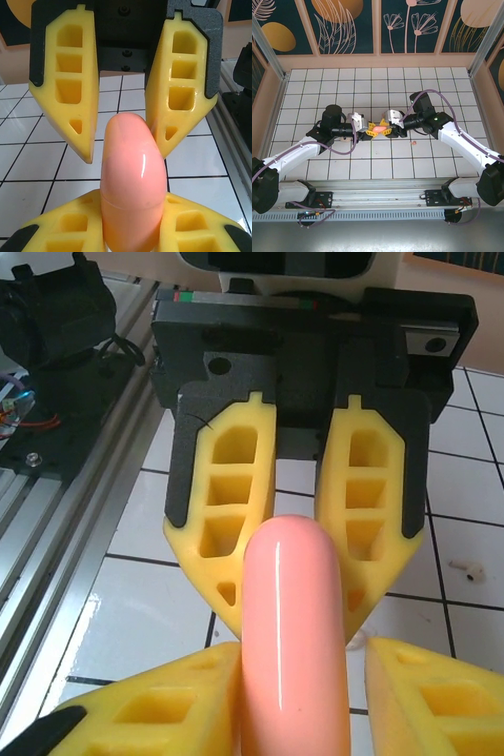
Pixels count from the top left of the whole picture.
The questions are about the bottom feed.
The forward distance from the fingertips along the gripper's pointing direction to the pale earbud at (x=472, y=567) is 26.2 cm.
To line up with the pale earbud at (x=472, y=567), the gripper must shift right.
